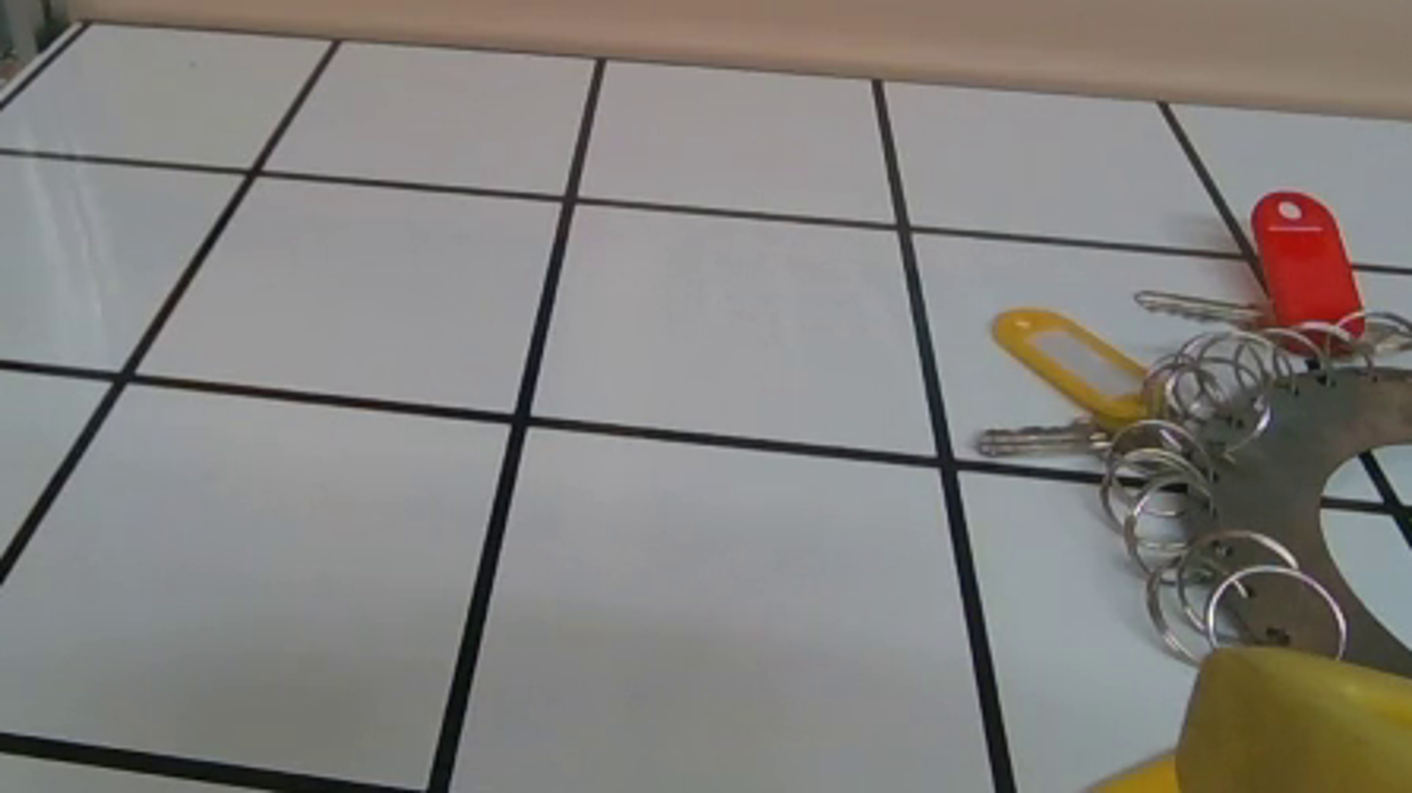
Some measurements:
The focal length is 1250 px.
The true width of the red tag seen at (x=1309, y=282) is 21 mm.
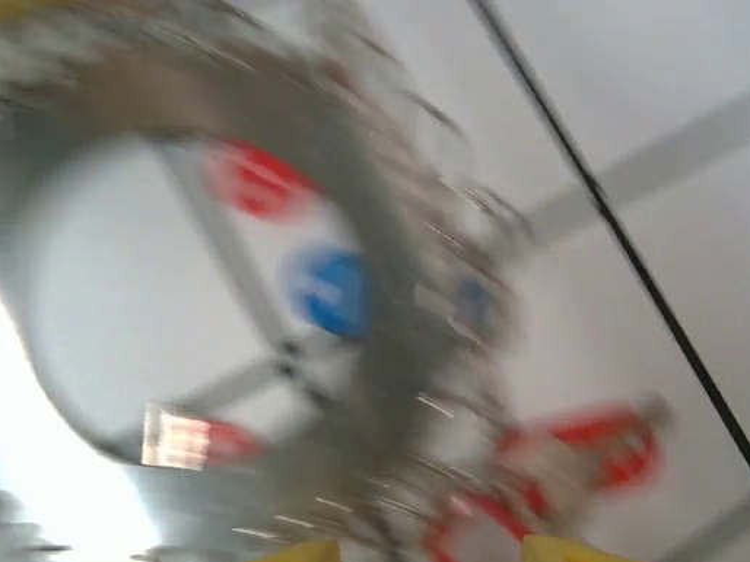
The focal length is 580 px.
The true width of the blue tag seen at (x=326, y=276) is 20 mm.
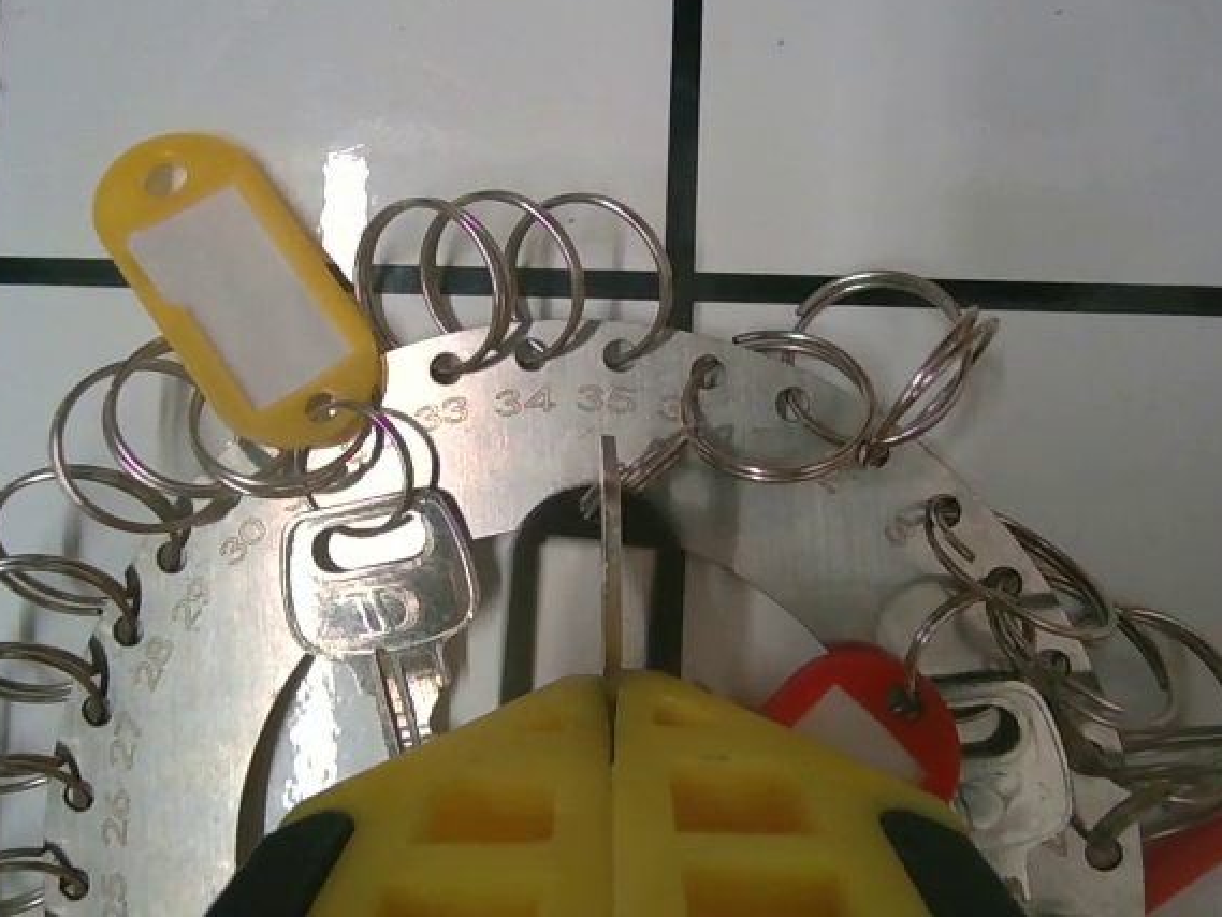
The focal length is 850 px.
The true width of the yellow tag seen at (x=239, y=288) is 23 mm.
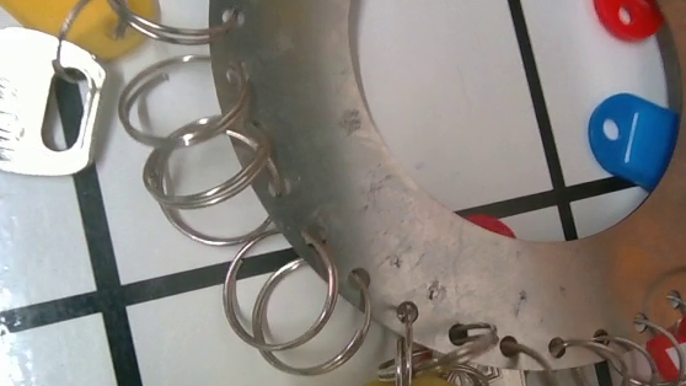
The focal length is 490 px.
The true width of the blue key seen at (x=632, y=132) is 23 mm.
